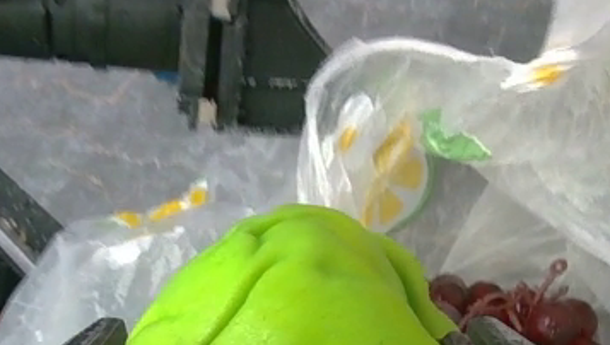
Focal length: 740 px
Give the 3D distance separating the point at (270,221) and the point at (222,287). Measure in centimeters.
1.6 centimeters.
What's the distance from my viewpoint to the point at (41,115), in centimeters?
63.5 centimeters.
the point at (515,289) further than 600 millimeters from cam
No.
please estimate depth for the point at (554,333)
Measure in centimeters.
29.2 centimeters.
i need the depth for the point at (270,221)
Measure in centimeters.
11.9 centimeters.
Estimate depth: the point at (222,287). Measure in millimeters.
108 millimeters.
